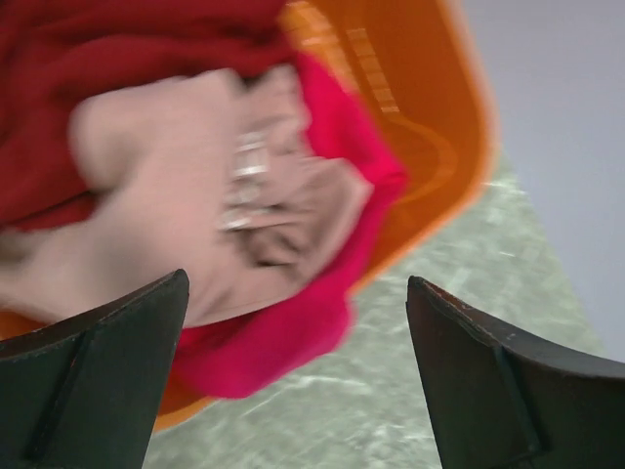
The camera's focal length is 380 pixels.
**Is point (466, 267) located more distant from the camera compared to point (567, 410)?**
Yes.

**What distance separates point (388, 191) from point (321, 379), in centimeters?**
24.5

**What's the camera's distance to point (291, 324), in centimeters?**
23.2

